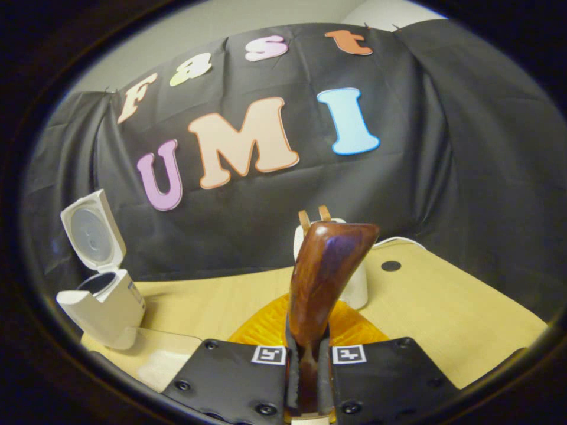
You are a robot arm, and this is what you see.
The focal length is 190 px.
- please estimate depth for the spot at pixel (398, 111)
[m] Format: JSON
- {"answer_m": 0.536}
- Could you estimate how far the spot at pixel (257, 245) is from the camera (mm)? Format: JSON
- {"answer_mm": 684}
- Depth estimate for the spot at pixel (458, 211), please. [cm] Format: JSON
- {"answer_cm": 52.5}
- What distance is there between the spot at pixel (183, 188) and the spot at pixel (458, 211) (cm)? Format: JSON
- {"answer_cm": 110.6}
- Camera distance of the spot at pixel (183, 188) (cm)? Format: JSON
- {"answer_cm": 66.2}
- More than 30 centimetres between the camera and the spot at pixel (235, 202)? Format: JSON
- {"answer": true}
